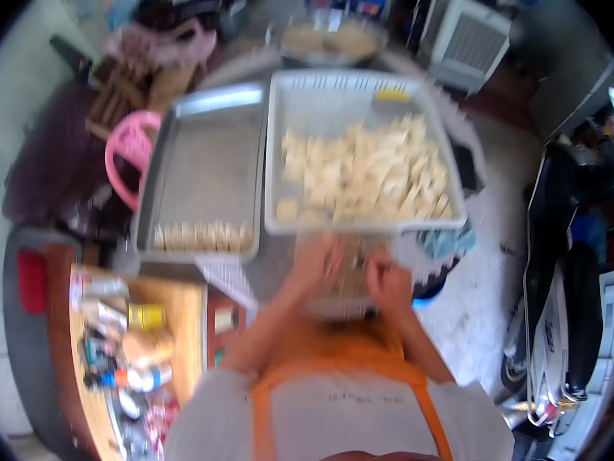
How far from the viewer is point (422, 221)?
18.88 inches

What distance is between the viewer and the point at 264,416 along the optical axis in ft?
0.595

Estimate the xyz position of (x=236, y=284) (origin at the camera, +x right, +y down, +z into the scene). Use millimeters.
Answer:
(-155, 119, 496)

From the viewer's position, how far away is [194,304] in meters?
0.615

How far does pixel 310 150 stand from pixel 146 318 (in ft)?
1.980

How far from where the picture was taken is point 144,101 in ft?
3.378

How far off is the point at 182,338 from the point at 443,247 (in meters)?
0.760

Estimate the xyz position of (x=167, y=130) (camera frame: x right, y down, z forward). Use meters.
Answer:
(-0.411, -0.304, 0.563)

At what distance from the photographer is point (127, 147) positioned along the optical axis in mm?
901

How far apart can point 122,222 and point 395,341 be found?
1.573 m

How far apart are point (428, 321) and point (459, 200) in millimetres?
854

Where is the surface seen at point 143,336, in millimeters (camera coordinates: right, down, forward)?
(-430, 273, 463)

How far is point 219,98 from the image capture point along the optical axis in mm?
636

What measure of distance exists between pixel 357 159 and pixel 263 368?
0.446 metres

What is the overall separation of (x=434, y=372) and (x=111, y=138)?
1.496m

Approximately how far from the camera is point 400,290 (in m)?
0.351

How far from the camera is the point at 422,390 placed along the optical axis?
205mm

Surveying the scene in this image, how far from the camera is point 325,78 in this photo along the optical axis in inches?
23.52
